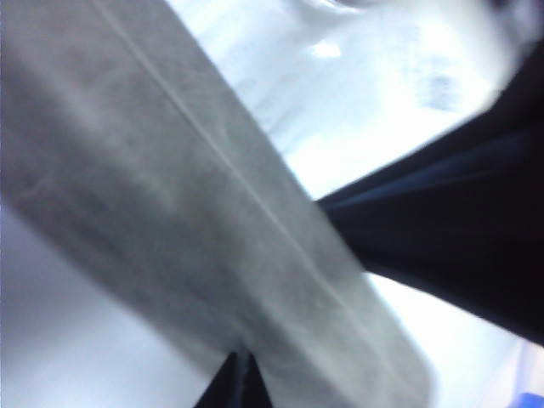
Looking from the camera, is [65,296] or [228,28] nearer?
[65,296]

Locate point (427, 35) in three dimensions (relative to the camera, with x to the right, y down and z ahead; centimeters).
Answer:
(7.5, -8.7, 19.8)

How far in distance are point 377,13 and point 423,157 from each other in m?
0.106

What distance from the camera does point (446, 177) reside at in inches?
3.75

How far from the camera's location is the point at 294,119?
0.157 meters

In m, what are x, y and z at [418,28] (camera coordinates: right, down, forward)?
(0.069, -0.088, 0.193)

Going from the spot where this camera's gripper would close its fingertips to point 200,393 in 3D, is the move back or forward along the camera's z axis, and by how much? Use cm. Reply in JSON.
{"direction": "forward", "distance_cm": 5.0}

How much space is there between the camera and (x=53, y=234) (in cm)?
11.2

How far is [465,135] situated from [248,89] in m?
0.080

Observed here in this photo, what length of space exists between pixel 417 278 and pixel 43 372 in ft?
0.367

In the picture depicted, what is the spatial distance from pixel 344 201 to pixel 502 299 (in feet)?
0.147

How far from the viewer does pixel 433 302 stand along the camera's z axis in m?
0.226

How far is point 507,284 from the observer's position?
9.6cm

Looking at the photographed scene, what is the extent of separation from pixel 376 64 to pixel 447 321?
0.157 m

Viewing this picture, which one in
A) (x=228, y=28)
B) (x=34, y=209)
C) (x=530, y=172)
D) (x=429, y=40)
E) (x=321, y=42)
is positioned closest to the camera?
(x=530, y=172)

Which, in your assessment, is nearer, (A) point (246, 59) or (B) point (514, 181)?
(B) point (514, 181)

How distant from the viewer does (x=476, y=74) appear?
0.227 metres

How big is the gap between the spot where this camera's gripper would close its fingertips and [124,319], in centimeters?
5.3

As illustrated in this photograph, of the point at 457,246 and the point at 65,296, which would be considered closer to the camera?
the point at 457,246

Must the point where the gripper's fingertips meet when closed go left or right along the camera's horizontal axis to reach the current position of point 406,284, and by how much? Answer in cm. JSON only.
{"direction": "right", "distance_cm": 4.3}

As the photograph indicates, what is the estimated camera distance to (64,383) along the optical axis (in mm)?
119

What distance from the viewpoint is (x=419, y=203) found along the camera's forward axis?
0.296ft

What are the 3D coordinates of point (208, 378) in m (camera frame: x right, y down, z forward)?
(-0.026, 0.065, 0.144)

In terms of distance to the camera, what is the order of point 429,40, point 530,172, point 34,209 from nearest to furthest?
1. point 530,172
2. point 34,209
3. point 429,40

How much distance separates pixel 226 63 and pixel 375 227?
0.083 metres

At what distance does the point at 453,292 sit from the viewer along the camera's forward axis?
0.317ft

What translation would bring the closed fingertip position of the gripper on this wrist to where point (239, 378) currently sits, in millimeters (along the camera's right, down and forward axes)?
(0, 1, -8)
